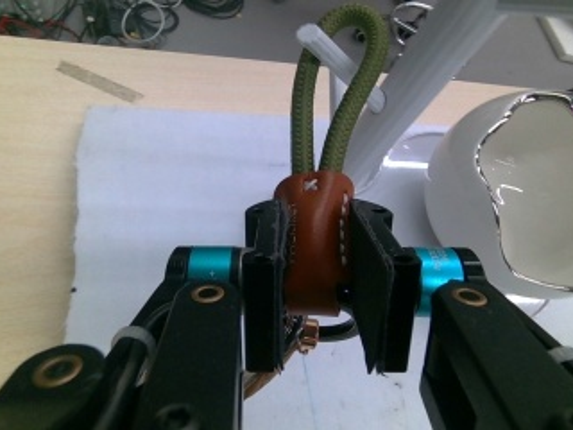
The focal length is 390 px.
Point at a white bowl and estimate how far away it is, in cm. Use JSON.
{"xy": [538, 181], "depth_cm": 29.3}
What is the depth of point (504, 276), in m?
0.230
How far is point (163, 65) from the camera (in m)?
0.336
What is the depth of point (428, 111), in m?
0.385
